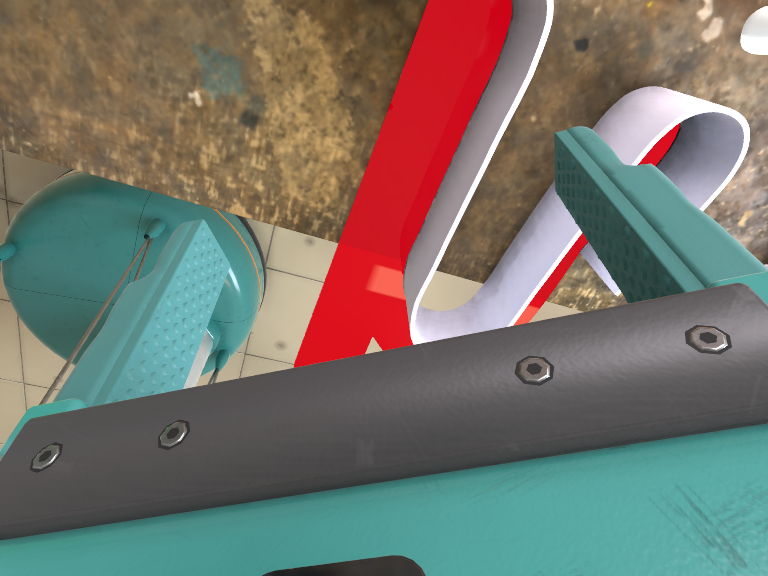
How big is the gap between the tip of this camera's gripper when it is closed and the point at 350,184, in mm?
172

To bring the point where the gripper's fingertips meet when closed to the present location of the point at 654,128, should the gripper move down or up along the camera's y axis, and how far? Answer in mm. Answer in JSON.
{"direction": "up", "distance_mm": 58}

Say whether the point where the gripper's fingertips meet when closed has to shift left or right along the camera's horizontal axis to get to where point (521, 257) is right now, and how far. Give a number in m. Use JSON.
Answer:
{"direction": "right", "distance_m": 0.097}

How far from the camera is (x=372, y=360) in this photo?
2.66 inches

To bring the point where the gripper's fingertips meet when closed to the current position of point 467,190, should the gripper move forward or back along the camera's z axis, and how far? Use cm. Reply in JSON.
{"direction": "forward", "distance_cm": 11.0}

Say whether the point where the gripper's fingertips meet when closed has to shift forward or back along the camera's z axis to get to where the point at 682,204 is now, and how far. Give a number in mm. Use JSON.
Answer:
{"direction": "back", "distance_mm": 53}

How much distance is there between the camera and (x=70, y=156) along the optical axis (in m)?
0.30

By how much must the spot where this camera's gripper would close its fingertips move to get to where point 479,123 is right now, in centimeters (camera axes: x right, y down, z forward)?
(5.8, -7.0, 12.4)

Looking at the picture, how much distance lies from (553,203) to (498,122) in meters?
0.09

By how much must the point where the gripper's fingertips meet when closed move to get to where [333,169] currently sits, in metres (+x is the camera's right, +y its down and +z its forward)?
(-0.031, -0.052, 0.159)

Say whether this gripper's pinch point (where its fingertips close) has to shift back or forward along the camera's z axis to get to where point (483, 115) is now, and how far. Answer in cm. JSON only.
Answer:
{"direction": "forward", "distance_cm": 12.2}

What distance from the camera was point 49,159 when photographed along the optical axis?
0.985ft

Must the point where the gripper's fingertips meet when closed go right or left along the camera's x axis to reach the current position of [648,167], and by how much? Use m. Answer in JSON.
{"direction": "right", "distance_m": 0.064}

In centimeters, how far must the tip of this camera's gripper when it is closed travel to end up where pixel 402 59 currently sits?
16.6

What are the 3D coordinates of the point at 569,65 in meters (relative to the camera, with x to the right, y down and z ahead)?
(0.111, -0.134, 0.281)

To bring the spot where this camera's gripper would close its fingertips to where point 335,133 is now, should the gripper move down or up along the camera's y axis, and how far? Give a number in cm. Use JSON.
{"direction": "up", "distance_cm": 7.1}

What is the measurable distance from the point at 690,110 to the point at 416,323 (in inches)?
7.96

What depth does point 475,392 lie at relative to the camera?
5.9cm

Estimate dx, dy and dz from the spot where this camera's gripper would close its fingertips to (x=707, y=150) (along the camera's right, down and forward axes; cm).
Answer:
(19.3, -5.4, 12.5)

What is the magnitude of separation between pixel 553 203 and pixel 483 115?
0.260 ft
